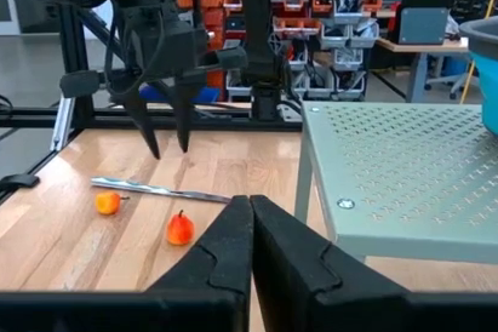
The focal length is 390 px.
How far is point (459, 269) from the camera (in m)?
0.387
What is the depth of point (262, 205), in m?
0.097
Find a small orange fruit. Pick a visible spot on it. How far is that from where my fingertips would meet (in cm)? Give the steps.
Where the fingertips would meet: at (247, 212), depth ≈ 10.9 cm
Small orange fruit: at (181, 225), depth ≈ 42.9 cm
Forward = object depth - fingertip depth = 42.9 - 10.9 = 32.0 cm
Right of the fingertips ≈ -4.1 cm
Down from the fingertips ≈ 7.0 cm
Distance = √(forward² + right² + down²) = √(32.0² + (-4.1)² + 7.0²) = 33.0 cm
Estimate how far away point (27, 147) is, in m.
2.803
